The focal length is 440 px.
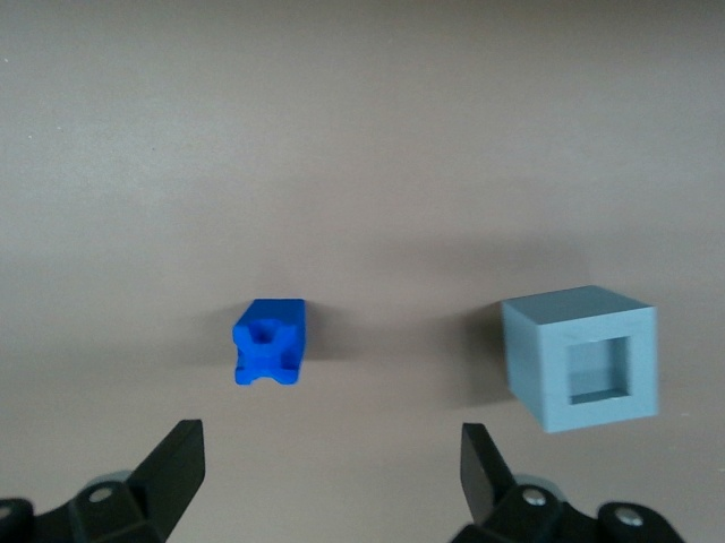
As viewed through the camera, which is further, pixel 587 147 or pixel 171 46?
pixel 587 147

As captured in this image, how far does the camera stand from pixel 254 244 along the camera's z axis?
378mm

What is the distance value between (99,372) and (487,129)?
40.4 cm

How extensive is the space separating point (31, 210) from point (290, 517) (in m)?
0.36

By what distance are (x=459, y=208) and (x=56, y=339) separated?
1.222 feet

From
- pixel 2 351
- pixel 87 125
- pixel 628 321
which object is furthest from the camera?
pixel 2 351

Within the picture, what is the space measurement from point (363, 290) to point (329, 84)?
6.96 inches

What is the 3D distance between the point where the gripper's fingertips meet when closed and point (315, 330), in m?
0.24

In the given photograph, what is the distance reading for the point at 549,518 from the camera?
3.54 inches

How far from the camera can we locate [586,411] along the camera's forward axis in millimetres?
340

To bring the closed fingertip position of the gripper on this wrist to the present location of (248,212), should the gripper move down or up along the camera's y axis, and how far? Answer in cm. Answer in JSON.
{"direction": "up", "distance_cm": 10.5}

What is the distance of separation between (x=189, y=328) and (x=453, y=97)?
11.99 inches

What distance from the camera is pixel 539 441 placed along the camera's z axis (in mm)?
427

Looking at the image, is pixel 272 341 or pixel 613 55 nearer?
pixel 272 341

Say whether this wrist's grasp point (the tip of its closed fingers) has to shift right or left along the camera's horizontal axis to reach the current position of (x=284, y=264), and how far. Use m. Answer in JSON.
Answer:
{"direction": "left", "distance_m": 0.063}

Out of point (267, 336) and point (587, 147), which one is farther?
point (587, 147)

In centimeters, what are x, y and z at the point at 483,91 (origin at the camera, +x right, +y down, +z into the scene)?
(9.8, -15.4, 36.9)

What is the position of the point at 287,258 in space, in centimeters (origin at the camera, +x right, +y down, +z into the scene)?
(-7.0, -1.2, 38.2)

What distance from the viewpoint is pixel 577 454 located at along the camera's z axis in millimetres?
432

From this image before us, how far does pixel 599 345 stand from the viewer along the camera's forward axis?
0.34 meters

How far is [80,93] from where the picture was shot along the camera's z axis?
34.9cm

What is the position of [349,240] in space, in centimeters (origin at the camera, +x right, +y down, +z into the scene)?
(-1.6, -2.8, 38.3)

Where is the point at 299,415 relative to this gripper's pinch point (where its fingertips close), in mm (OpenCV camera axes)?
(-54, 81, 251)

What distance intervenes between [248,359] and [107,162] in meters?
0.21

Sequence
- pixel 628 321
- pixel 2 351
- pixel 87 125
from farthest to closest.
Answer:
1. pixel 2 351
2. pixel 87 125
3. pixel 628 321

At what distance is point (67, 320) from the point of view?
378mm

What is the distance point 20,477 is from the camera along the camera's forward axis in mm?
397
